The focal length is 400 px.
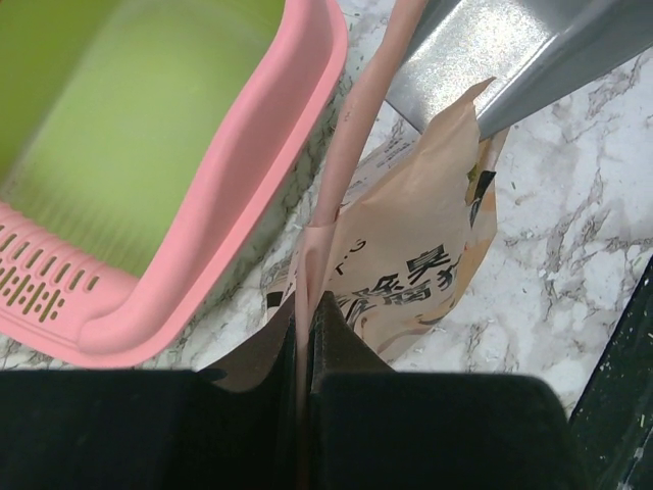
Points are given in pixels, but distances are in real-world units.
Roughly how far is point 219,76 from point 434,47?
0.275 m

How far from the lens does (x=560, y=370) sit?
369 mm

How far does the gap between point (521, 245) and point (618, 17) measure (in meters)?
0.257

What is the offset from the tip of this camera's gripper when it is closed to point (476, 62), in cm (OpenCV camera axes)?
(7.6, -10.6, 3.6)

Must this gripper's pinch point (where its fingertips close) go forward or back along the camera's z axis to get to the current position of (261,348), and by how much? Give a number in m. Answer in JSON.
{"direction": "back", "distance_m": 0.059}

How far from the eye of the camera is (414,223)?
0.147 metres

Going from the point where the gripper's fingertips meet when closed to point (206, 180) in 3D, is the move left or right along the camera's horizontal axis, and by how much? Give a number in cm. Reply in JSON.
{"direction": "left", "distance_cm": 7.1}

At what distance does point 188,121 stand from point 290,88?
0.537 ft

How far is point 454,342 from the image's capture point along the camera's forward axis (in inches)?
14.68

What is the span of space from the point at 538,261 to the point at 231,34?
37.7 cm

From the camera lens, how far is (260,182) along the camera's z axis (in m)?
0.303

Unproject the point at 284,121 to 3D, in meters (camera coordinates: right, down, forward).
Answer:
(-0.034, -0.094, 0.292)

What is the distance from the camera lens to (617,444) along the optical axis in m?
0.361

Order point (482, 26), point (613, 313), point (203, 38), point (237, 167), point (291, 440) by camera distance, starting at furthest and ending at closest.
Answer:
point (203, 38), point (613, 313), point (237, 167), point (482, 26), point (291, 440)

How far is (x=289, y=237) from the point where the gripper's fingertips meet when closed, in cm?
23.9

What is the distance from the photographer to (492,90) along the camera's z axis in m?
0.185

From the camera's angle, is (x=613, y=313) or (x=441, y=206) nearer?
(x=441, y=206)

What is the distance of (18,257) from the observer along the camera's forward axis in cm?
29.2

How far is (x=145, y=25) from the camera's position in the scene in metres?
0.405

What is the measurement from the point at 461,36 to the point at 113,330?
0.276m

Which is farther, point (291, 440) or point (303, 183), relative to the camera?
point (303, 183)

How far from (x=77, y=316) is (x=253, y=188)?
0.156 metres

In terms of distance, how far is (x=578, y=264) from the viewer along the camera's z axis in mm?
379

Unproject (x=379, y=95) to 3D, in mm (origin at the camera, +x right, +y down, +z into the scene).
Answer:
(11, -36, 93)

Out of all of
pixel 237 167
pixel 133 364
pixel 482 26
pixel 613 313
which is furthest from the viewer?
pixel 613 313

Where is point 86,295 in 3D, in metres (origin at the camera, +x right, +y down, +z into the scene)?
(-0.177, 0.033, 0.288)

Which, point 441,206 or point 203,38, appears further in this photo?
point 203,38
